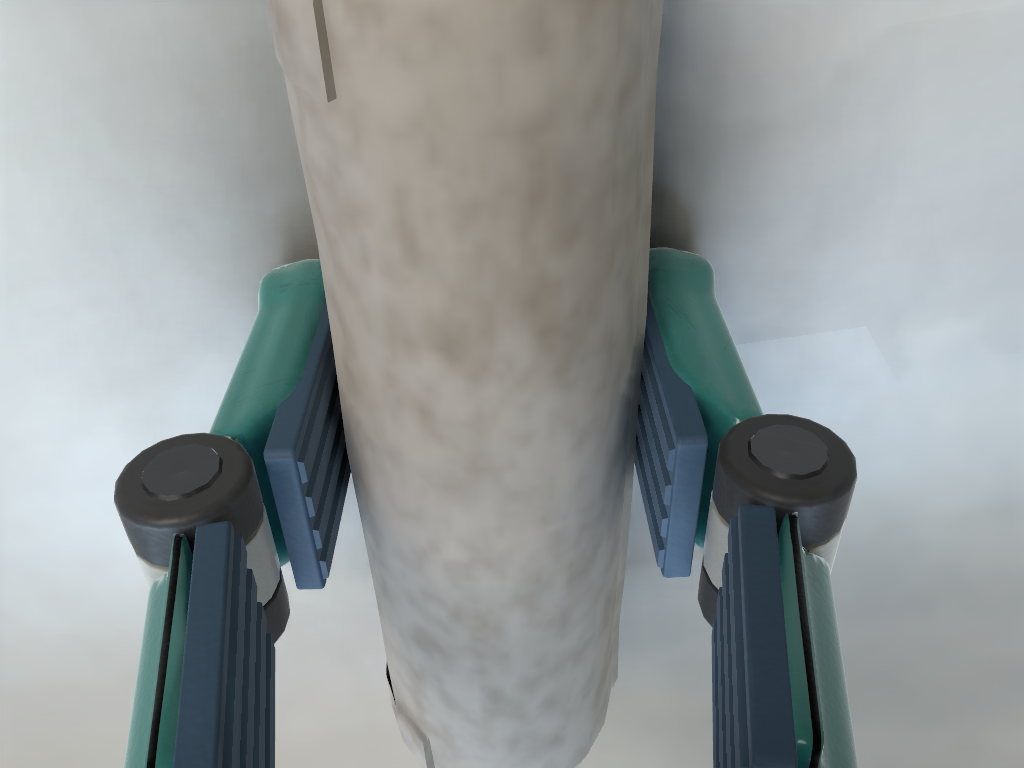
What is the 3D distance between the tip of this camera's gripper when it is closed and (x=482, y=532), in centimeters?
3.0

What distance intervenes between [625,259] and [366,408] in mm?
35

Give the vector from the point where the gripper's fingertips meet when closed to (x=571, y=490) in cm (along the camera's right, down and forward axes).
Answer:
(1.1, 1.4, -2.3)

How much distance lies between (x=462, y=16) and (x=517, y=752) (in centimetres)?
10.9

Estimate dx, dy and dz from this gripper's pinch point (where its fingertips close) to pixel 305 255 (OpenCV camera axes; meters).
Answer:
(-0.028, -0.018, 0.005)

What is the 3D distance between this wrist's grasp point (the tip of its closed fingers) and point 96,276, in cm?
6.3

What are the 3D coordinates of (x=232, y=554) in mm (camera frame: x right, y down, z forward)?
(-29, 17, 95)

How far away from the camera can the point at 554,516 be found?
0.377 feet

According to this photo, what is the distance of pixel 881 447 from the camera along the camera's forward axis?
16.7 centimetres

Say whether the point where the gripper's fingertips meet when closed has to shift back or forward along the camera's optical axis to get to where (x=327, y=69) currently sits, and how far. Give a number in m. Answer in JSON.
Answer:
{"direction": "back", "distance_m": 0.054}

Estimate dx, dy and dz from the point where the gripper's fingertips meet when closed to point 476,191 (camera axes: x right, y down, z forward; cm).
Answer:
(0.0, -1.6, -5.1)

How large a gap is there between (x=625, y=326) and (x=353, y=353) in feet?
0.10

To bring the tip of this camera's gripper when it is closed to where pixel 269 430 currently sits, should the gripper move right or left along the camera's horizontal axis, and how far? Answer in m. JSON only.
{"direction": "left", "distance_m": 0.026}

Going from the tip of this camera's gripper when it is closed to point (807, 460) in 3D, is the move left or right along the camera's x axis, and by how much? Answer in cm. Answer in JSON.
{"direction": "right", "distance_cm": 3.5}

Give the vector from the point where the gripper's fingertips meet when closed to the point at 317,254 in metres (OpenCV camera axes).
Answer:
(-0.026, -0.018, 0.005)

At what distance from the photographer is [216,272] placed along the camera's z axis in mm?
143

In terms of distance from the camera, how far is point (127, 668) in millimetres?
202

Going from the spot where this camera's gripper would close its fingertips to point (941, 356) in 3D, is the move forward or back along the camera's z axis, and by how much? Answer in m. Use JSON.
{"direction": "forward", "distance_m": 0.018}

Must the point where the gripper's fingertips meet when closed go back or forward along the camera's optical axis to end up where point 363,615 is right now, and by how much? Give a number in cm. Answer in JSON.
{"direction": "forward", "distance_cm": 5.6}

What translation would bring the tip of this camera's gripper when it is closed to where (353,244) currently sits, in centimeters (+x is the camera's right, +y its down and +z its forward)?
(-1.3, -1.3, -4.2)
